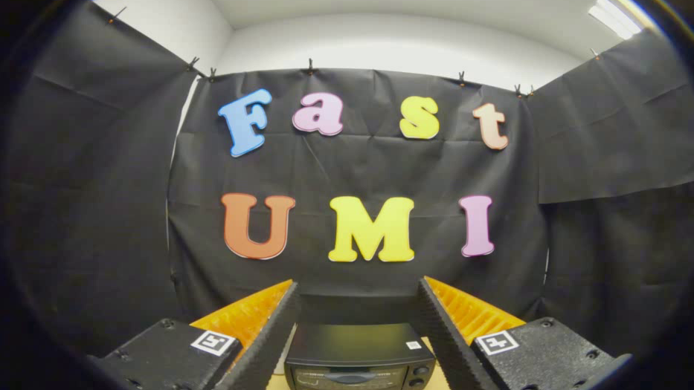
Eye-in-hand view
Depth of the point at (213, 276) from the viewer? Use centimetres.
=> 84.7 cm from the camera.
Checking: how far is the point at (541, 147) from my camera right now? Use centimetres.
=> Estimated at 97.3 cm.
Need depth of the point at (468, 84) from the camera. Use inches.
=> The camera is 43.9 in from the point at (468, 84).
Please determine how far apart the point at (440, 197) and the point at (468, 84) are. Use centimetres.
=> It comes to 81.5 cm.
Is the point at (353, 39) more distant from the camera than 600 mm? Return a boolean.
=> True
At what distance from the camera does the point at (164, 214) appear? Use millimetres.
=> Roughly 842 mm from the viewpoint.
